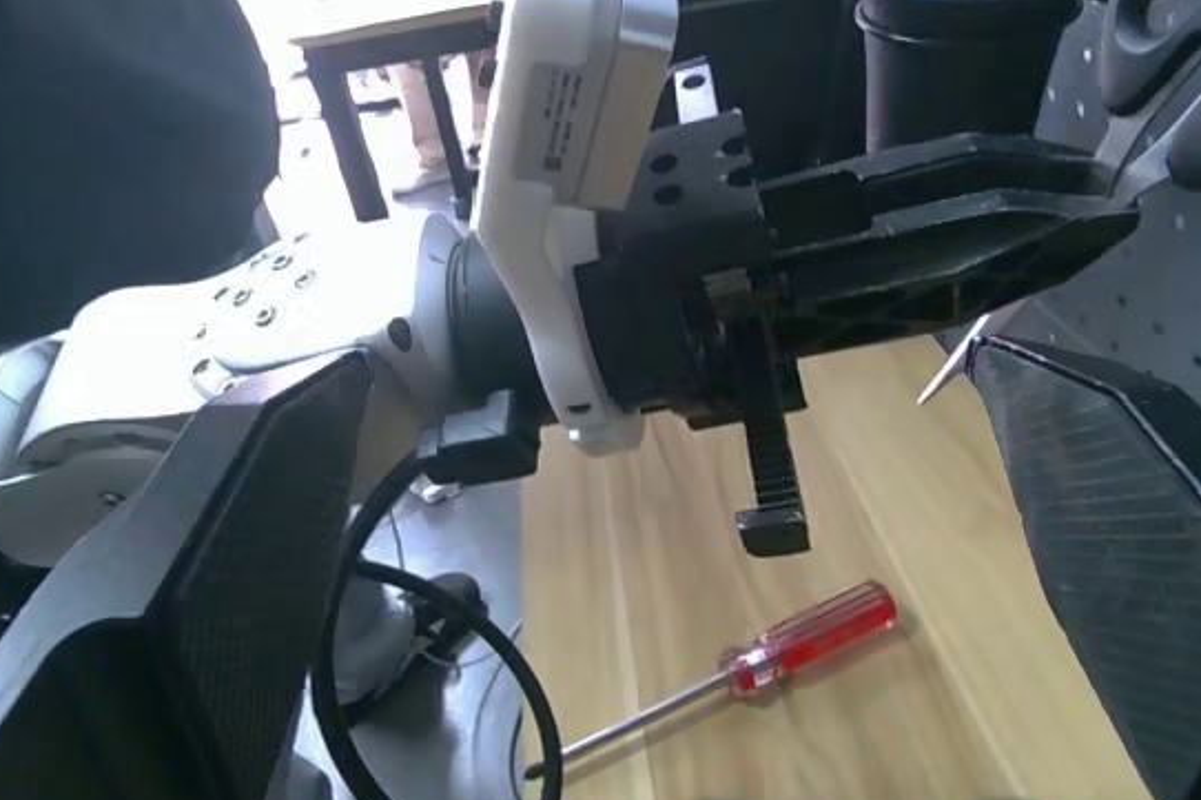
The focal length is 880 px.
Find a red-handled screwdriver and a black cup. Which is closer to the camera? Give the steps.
Red-handled screwdriver: pixel (858, 614), depth ≈ 37.9 cm
Black cup: pixel (956, 65), depth ≈ 32.2 cm
Comparison: 32.2 < 37.9
Closer to the camera: black cup
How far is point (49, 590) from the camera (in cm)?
6.2
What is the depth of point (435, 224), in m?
0.194
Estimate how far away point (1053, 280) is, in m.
0.168
